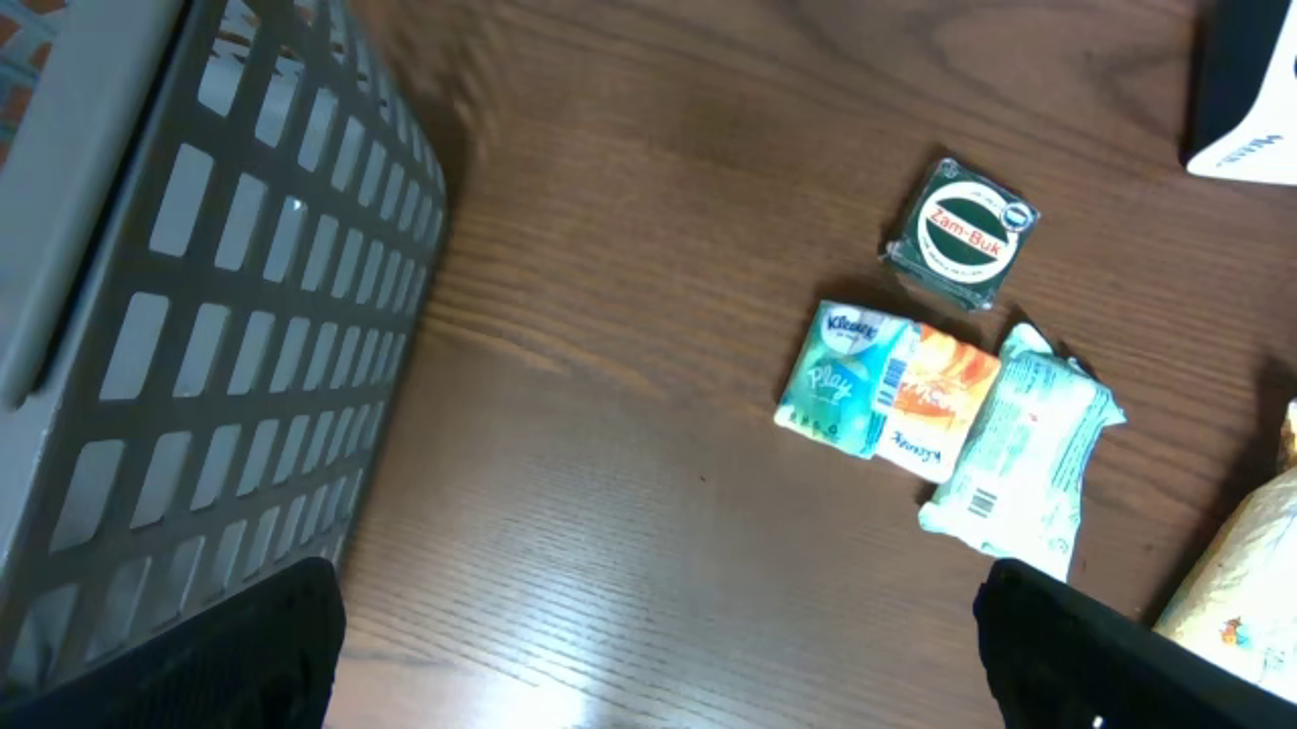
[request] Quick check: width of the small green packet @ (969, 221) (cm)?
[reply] Approx. 6.3 cm.
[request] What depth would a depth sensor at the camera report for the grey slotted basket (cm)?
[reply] Approx. 18.8 cm.
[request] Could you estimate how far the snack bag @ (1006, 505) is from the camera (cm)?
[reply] Approx. 34.7 cm.
